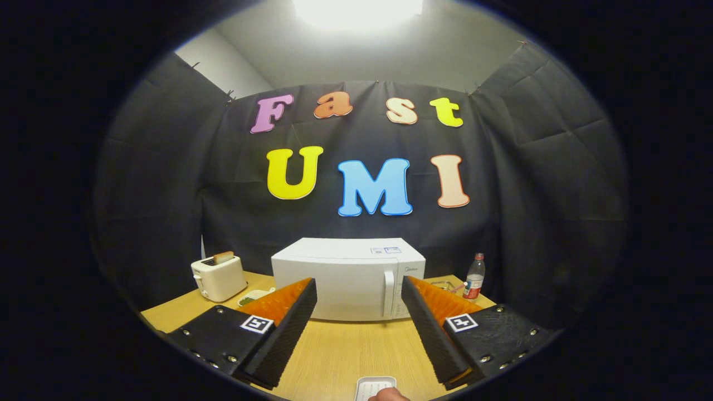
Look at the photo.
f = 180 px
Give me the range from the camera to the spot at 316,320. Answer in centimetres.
approximately 41.4 centimetres
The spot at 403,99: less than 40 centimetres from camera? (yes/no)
no
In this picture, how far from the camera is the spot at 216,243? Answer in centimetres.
approximately 76.5 centimetres
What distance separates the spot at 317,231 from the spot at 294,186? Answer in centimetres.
approximately 27.3 centimetres
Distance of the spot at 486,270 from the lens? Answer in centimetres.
approximately 68.5 centimetres
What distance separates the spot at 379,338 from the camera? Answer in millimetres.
approximately 339 millimetres
